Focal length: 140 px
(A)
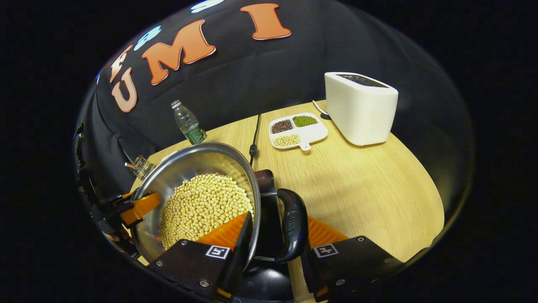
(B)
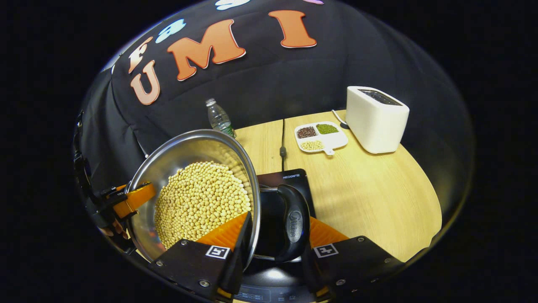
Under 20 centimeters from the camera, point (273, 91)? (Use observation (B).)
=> nope
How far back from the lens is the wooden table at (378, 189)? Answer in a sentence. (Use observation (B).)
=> Relative to the camera, the wooden table at (378, 189) sits at a depth of 21.2 centimeters.
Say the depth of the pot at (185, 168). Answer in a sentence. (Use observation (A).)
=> The pot at (185, 168) sits 22.5 centimeters from the camera.
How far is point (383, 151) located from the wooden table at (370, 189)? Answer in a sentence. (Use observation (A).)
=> The segment joining point (383, 151) and the wooden table at (370, 189) has a length of 13.0 centimeters.
